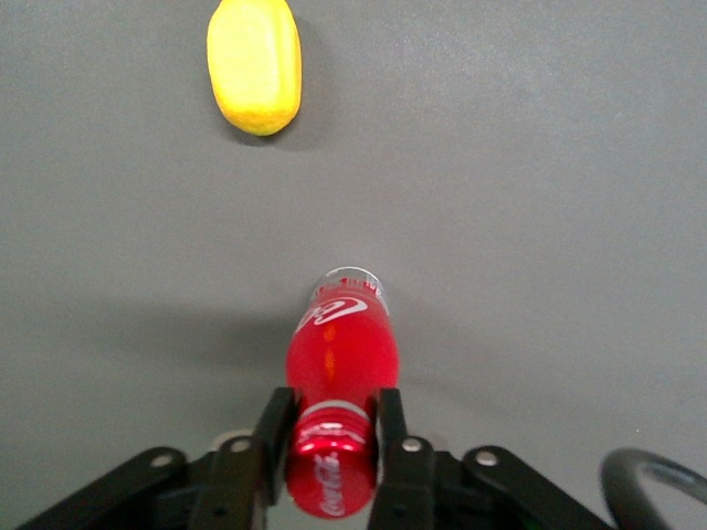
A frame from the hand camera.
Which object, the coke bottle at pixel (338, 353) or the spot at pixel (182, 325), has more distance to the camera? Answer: spot at pixel (182, 325)
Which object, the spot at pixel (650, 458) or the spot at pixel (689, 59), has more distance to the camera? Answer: spot at pixel (650, 458)
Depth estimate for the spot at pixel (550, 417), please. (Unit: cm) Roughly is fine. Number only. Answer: 32
